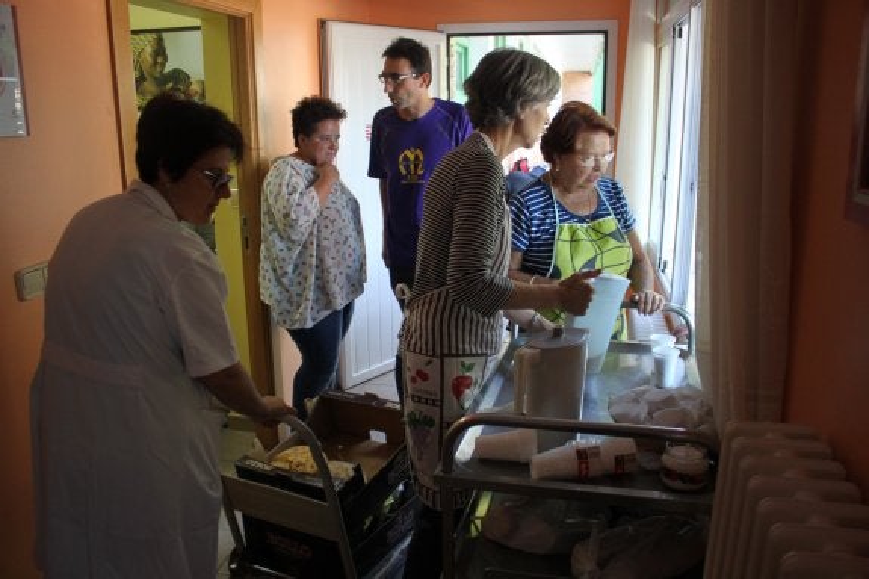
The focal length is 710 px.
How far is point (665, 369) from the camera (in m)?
1.711
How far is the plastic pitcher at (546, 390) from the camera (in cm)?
137.6
